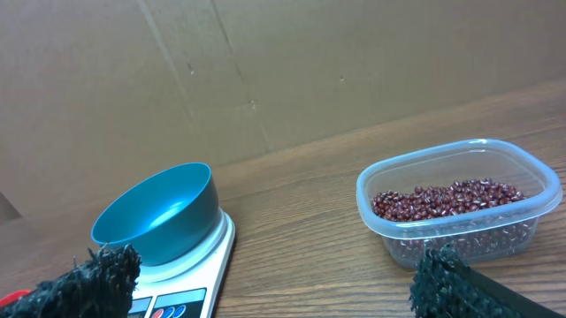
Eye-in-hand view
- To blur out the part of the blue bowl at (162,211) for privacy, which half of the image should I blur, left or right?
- Left
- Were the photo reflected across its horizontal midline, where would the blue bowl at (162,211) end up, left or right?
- Left
